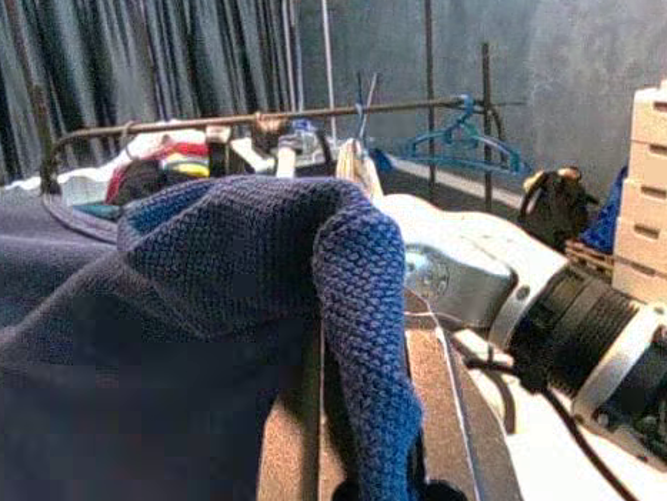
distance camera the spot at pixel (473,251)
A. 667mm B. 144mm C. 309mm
C.

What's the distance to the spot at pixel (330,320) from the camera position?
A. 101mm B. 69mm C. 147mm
B.

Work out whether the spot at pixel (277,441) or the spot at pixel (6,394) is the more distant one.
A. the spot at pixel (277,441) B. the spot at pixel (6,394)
B.

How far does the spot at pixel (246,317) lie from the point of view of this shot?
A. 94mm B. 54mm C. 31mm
A.

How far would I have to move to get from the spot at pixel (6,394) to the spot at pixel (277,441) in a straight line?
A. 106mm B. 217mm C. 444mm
A.

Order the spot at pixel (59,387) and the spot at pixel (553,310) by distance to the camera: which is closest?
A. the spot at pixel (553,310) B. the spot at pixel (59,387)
B.

